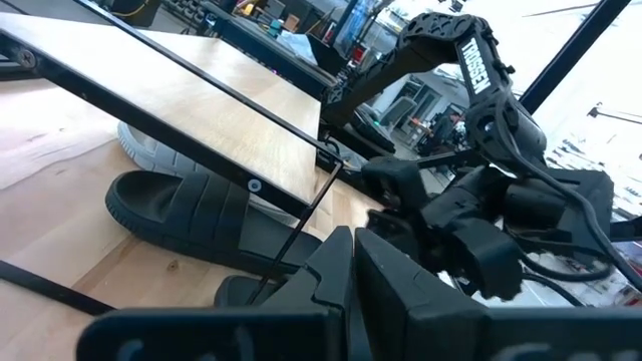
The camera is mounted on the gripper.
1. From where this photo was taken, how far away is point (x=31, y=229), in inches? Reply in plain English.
Looking through the camera, point (x=31, y=229) is about 8 inches away.
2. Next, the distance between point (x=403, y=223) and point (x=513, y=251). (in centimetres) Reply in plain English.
A string stretched from point (x=403, y=223) to point (x=513, y=251) would measure 8 centimetres.
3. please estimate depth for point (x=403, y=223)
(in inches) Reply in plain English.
Relative to the camera, point (x=403, y=223) sits at a depth of 11 inches.
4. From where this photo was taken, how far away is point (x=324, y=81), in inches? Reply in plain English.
Point (x=324, y=81) sits 47 inches from the camera.
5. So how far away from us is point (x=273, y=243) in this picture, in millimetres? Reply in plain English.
From the viewpoint of this photo, point (x=273, y=243) is 299 millimetres away.
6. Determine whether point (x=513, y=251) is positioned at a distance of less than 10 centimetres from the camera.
no
